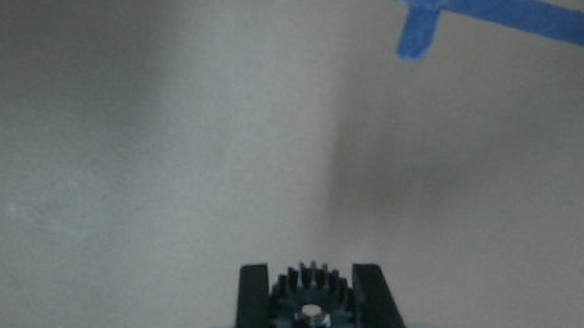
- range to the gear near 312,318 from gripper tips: 0.3 in
